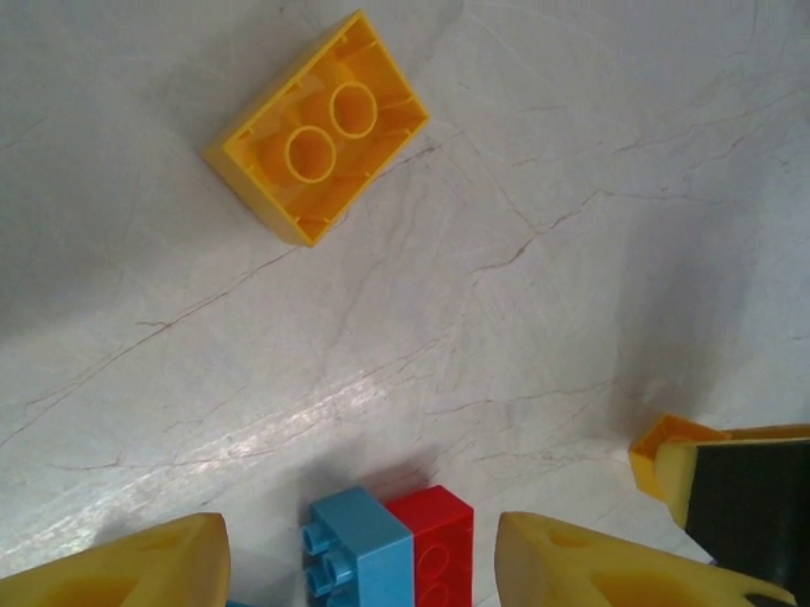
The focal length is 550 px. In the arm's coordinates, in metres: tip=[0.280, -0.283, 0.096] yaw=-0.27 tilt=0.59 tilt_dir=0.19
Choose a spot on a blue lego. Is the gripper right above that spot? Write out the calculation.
Blue lego: at (376, 578)
Spot straight below the gripper: (223, 413)
Offset right in the picture ≈ 0.032 m
Offset up in the picture ≈ -0.048 m
Picture right, in the arm's axes = (cos(yaw), sin(yaw)) = (cos(-0.27), sin(-0.27)) = (0.964, -0.267)
Picture up, in the arm's axes = (-sin(yaw), cos(yaw)) = (0.267, 0.964)
Move = offset right × picture right + offset up × picture up = 0.032 × (0.964, -0.267) + (-0.048) × (0.267, 0.964) = (0.018, -0.055) m
Target = tip + move = (0.280, -0.283) + (0.018, -0.055) = (0.298, -0.338) m
Length of the move = √(0.018² + (-0.055)²) = 0.058 m
Lined up (within 0.02 m)? 0.058 ≥ 0.02, so no
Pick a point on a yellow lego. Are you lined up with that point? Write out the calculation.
Yellow lego: at (319, 132)
Spot straight below the gripper: (223, 413)
Offset right in the picture ≈ 0.019 m
Offset up in the picture ≈ 0.074 m
Picture right, in the arm's axes = (cos(yaw), sin(yaw)) = (cos(-0.27), sin(-0.27)) = (0.964, -0.267)
Picture up, in the arm's axes = (-sin(yaw), cos(yaw)) = (0.267, 0.964)
Move = offset right × picture right + offset up × picture up = 0.019 × (0.964, -0.267) + 0.074 × (0.267, 0.964) = (0.038, 0.066) m
Target = tip + move = (0.280, -0.283) + (0.038, 0.066) = (0.318, -0.217) m
Length of the move = √(0.038² + 0.066²) = 0.076 m
Lined up (within 0.02 m)? 0.076 ≥ 0.02, so no
